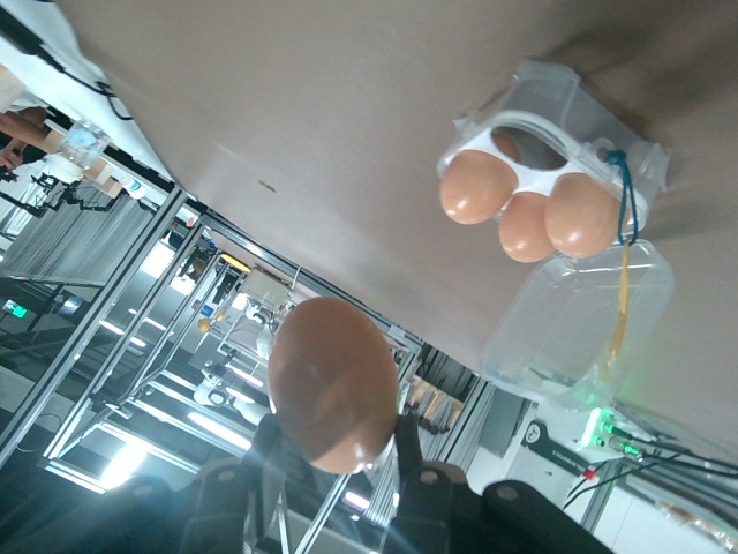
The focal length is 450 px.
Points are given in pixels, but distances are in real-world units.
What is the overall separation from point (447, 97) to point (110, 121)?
0.997m

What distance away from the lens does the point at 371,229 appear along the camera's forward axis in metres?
0.646

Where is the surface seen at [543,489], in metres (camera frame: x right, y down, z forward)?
(0.334, 0.410, 0.860)

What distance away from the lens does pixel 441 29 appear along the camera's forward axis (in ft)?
0.760

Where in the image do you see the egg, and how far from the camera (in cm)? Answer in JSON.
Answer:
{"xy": [333, 382], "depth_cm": 14.4}

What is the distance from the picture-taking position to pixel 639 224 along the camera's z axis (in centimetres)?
21.7

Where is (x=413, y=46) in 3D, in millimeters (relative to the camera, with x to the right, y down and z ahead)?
(24, -133, 254)

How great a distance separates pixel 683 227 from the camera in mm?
271

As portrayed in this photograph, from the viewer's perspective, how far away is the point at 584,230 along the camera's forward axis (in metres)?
0.225

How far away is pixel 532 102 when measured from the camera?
21.2 centimetres

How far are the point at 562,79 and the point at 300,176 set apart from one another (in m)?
0.426

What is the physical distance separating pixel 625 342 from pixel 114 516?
8.45 inches

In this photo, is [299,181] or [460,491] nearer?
[460,491]

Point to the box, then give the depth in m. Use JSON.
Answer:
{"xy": [556, 95], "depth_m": 0.213}

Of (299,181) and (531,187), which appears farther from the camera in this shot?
(299,181)

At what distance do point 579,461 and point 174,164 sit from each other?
1.086 metres

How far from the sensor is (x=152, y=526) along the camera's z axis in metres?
0.102

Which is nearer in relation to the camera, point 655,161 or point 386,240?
point 655,161

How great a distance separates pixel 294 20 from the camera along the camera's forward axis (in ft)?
0.950
